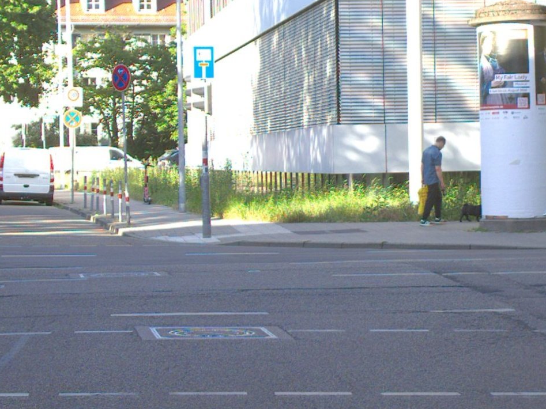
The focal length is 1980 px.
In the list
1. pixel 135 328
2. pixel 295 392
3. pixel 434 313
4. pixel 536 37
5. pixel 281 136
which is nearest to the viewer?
pixel 295 392

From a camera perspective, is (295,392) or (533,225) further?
(533,225)

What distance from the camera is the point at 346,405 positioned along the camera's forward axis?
40.5ft

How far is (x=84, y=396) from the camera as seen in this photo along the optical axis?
500 inches

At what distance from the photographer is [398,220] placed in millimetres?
39940

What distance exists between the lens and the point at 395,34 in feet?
155

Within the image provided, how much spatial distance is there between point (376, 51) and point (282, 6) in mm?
13846

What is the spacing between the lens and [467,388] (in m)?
13.3

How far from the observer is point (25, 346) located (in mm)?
15816

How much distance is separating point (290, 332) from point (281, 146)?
4448cm

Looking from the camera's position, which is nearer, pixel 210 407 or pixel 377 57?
pixel 210 407

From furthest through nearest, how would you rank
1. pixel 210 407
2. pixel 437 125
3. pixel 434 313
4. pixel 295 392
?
1. pixel 437 125
2. pixel 434 313
3. pixel 295 392
4. pixel 210 407

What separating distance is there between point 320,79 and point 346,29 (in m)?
5.06

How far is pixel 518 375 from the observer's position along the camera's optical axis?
45.6ft

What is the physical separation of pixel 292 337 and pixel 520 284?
657 cm

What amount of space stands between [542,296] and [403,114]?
26.9 metres

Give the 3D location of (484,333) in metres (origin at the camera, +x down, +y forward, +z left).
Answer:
(1.10, 16.90, -1.81)

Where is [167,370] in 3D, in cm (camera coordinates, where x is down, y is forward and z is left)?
(117, 1403, 75)

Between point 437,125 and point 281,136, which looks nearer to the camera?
point 437,125

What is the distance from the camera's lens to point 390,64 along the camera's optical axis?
47107 mm

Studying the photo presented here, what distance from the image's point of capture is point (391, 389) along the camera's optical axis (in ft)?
43.2

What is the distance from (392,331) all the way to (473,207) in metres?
23.3

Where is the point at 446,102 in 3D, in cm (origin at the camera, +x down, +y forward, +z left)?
(-242, 4730, -416)
